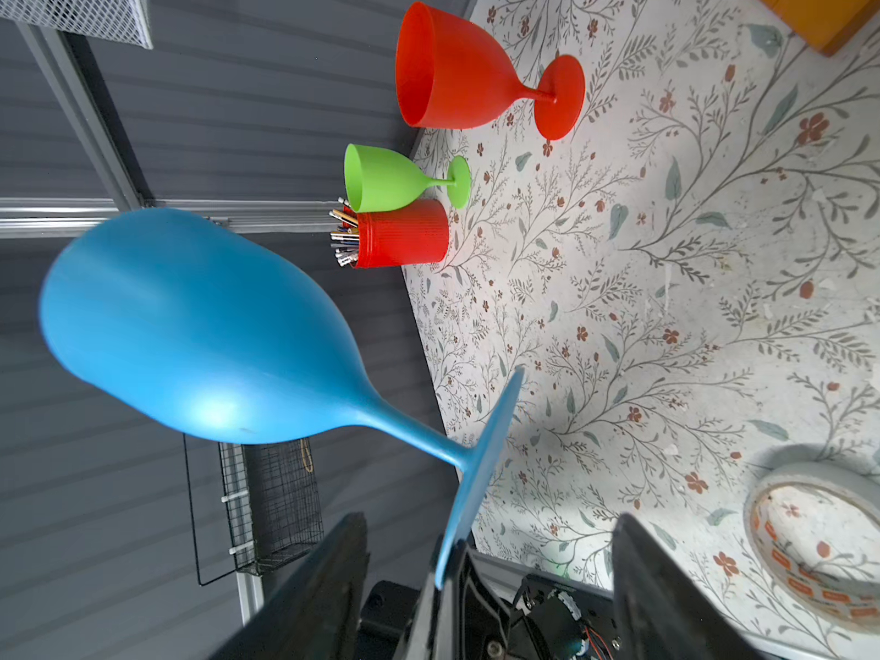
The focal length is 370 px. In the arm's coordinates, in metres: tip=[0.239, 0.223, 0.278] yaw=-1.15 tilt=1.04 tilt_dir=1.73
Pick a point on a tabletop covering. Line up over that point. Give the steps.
Tabletop covering: at (747, 271)
Going straight down, the gripper lands at: (848, 352)
Gap right in the picture ~ -0.061 m
Gap up in the picture ~ 0.042 m
Picture right, in the arm's axes = (cos(yaw), sin(yaw)) = (cos(-1.15), sin(-1.15)) = (0.408, -0.913)
Picture up, in the arm's axes = (-sin(yaw), cos(yaw)) = (0.913, 0.408)
Move = gap right * picture right + gap up * picture up = -0.061 * (0.408, -0.913) + 0.042 * (0.913, 0.408) = (0.013, 0.073) m
Goal = tip + move = (0.239, 0.223) + (0.013, 0.073) = (0.252, 0.296) m
Length of the move = sqrt(0.013**2 + 0.073**2) = 0.074 m
Lined up before moving (within 0.02 m)? 0.074 >= 0.02, so no
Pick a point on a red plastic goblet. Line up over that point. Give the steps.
Red plastic goblet: at (458, 78)
Going straight down, the gripper lands at: (848, 352)
Gap right in the picture ~ -0.222 m
Gap up in the picture ~ 0.177 m
Picture right, in the arm's axes = (cos(yaw), sin(yaw)) = (cos(-1.15), sin(-1.15)) = (0.408, -0.913)
Picture up, in the arm's axes = (-sin(yaw), cos(yaw)) = (0.913, 0.408)
Move = gap right * picture right + gap up * picture up = -0.222 * (0.408, -0.913) + 0.177 * (0.913, 0.408) = (0.071, 0.275) m
Goal = tip + move = (0.239, 0.223) + (0.071, 0.275) = (0.310, 0.498) m
Length of the move = sqrt(0.071**2 + 0.275**2) = 0.284 m
Lined up before moving (within 0.02 m)? 0.284 >= 0.02, so no
